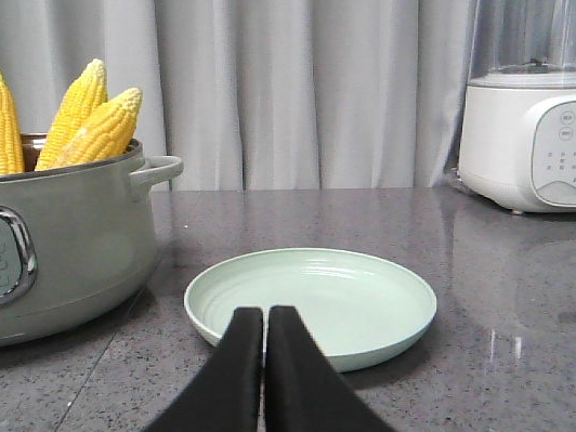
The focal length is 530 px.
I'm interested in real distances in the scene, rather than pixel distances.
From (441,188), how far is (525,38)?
0.822 ft

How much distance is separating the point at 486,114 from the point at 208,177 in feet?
1.433

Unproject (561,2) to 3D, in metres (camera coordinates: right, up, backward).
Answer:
(0.353, 0.277, -0.714)

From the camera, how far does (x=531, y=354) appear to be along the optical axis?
0.398 m

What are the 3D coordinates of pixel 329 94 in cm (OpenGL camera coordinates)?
(6.7, 19.6, -87.0)

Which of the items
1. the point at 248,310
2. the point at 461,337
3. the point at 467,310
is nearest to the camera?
the point at 248,310

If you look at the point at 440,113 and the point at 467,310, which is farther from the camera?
the point at 440,113

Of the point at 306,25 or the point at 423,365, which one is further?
the point at 306,25

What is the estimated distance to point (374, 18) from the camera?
2.740 ft

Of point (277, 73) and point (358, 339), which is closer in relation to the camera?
point (358, 339)

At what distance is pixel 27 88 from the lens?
863mm

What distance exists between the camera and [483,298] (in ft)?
1.600

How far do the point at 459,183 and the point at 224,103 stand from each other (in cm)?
39.3

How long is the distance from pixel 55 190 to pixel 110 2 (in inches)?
21.46

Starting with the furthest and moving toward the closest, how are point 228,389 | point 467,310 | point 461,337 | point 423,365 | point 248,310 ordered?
point 467,310 → point 461,337 → point 423,365 → point 248,310 → point 228,389

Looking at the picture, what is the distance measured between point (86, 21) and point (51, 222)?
57.0 cm

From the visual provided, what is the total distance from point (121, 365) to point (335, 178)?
1.917 ft

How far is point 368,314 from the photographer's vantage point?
439 millimetres

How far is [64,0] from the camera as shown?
81.3cm

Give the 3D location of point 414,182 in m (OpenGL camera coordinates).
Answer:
(0.209, 0.056, -0.904)

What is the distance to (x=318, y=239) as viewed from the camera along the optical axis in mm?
651

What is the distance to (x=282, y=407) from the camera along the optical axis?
0.272ft

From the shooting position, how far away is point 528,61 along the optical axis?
0.759 metres
